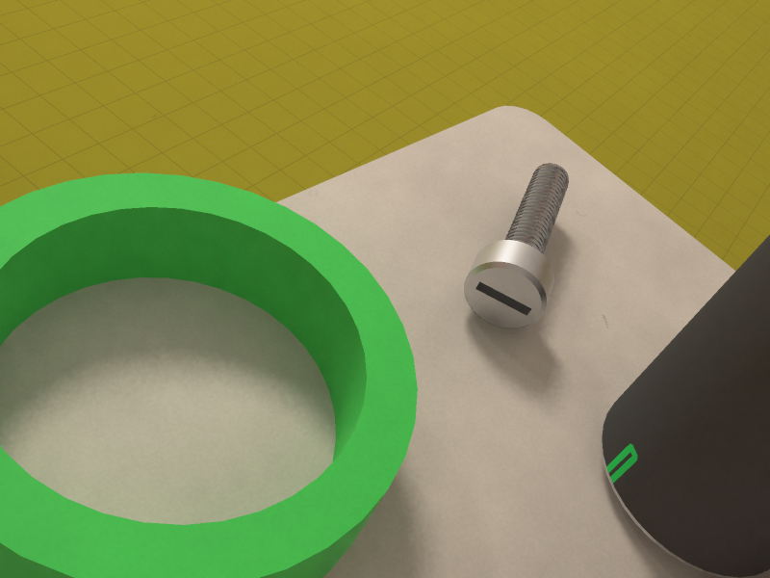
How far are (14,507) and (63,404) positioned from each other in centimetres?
4.3

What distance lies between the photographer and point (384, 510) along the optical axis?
0.18 m

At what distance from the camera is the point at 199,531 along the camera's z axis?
0.447ft

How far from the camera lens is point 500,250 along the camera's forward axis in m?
0.22

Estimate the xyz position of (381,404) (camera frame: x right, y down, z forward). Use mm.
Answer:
(-1, 23, 166)

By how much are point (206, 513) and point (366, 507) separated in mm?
36

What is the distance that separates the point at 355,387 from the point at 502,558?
1.96 inches

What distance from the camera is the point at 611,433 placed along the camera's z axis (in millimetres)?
200

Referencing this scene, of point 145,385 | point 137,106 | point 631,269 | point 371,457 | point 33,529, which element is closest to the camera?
point 33,529

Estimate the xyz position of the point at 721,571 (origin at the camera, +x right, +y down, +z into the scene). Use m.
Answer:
(0.077, 0.065, 0.187)

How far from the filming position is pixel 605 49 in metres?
0.37

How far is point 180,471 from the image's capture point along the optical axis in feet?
0.55

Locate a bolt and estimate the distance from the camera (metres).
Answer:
(517, 268), 0.210 metres

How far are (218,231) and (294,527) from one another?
3.00 inches

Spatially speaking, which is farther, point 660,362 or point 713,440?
point 660,362

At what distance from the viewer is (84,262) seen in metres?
0.18

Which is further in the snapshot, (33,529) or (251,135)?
(251,135)

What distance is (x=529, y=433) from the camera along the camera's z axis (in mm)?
205
